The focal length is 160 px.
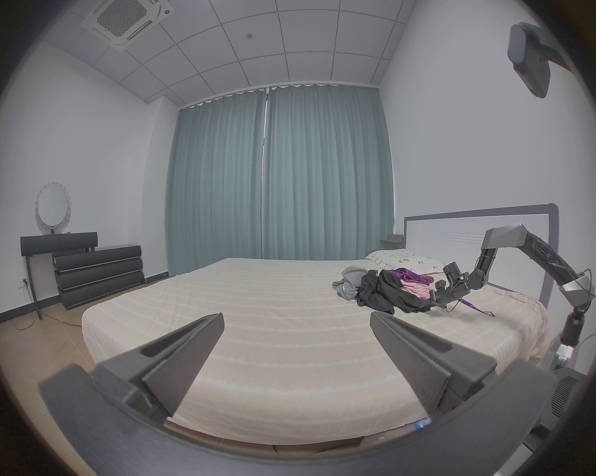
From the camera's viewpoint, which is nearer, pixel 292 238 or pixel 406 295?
pixel 406 295

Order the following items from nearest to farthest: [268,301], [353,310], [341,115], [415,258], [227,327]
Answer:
[227,327], [353,310], [268,301], [415,258], [341,115]

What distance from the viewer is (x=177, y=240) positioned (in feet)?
6.841

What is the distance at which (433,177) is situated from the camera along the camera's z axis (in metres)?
1.088

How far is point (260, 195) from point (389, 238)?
171.1 cm

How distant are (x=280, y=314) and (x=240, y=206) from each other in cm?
170.5

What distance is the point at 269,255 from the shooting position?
200.1 cm

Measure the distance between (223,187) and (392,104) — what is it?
2488 mm

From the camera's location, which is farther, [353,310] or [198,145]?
[198,145]

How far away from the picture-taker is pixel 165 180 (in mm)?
2017

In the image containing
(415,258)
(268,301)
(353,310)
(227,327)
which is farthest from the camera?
(415,258)

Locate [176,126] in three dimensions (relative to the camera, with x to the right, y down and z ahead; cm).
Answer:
(-206.1, -190.9, 198.6)

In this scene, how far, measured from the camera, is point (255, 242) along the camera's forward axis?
6.553 ft

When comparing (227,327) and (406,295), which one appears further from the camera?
(406,295)

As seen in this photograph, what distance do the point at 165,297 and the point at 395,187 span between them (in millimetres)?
2393

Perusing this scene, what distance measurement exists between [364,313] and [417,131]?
1.761 m

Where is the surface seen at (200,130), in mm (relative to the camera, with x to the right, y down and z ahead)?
(-1492, -1675, 1961)

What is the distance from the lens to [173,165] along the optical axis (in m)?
2.025

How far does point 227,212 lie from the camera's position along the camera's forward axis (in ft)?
6.554

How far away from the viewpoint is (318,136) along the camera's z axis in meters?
1.863

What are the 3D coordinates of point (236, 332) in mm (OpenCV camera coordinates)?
(-193, 299, 447)

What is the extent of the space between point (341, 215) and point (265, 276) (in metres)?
1.261

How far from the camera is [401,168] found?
160.4 cm
